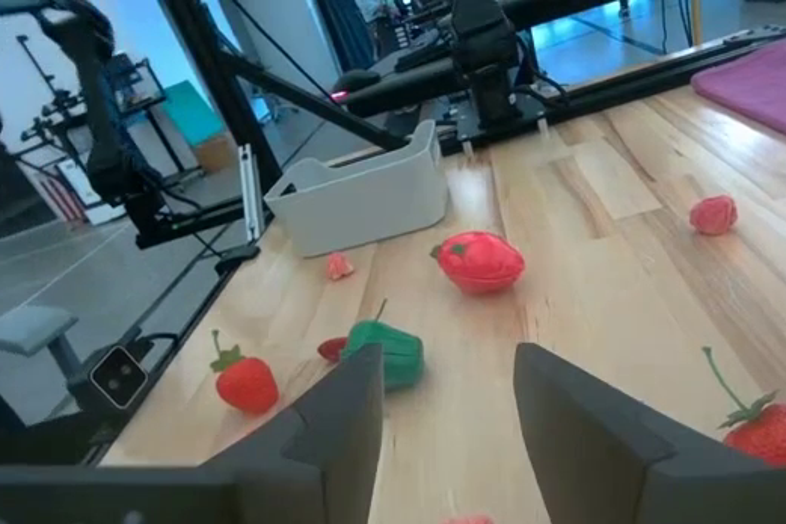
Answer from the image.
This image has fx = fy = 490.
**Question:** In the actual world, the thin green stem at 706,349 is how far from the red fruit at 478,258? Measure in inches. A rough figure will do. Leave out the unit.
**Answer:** 6

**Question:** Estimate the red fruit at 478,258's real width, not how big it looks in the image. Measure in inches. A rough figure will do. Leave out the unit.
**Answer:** 2

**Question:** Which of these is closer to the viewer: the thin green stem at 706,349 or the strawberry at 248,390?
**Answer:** thin green stem

